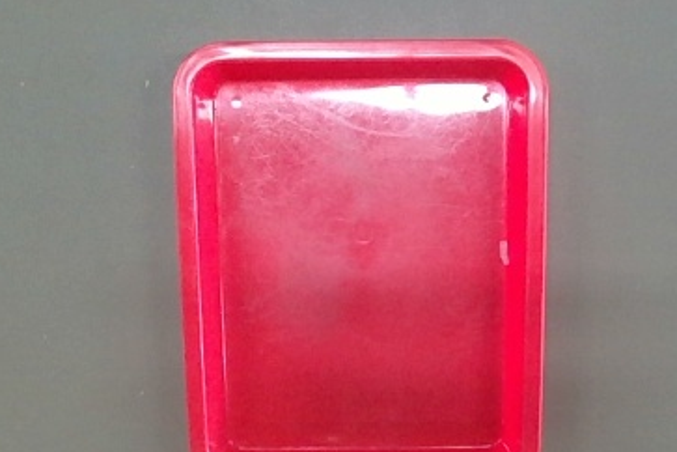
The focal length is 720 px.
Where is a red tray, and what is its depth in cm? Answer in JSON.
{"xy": [364, 178], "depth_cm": 54.5}
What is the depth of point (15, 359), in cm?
56.7
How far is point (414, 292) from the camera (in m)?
0.557
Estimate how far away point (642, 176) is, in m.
0.547
